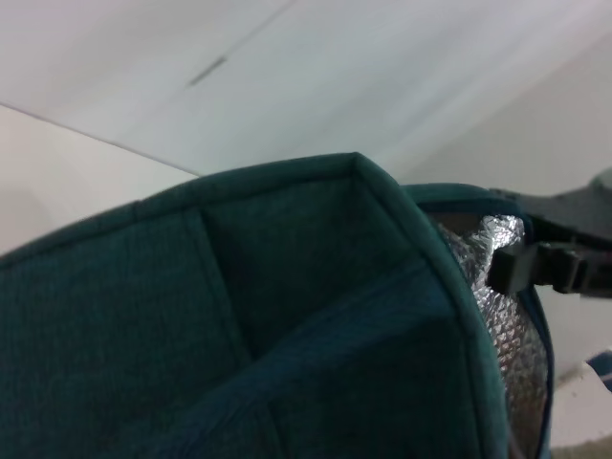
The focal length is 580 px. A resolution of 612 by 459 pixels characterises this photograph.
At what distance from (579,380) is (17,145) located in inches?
55.52

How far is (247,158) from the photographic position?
81.9 cm

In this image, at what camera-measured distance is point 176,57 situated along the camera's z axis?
521 mm

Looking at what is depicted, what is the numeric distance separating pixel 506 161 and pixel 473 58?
22.82 inches

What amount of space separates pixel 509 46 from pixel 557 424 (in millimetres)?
944

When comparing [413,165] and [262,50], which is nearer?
[262,50]

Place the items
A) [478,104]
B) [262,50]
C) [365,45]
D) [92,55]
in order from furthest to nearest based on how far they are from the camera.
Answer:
[478,104] → [365,45] → [262,50] → [92,55]

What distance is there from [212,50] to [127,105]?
3.76 inches

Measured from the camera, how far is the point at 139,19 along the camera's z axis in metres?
0.452

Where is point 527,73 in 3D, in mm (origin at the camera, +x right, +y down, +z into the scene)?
(490, -344, 1270)

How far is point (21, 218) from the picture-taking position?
1.300 ft

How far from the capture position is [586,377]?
1.453m

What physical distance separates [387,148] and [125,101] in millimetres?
718

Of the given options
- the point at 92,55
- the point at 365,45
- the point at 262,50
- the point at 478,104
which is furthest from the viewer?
the point at 478,104

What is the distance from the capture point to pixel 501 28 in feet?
2.931

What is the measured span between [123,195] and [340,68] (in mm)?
314

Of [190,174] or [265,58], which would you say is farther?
[190,174]

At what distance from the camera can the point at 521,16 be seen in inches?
35.34

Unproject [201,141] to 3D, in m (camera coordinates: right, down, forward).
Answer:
(-0.118, -0.109, 0.698)

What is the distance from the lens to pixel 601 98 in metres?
1.433

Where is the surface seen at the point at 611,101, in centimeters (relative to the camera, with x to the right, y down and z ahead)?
(75.7, -31.7, 142.9)

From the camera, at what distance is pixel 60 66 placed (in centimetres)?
45.4
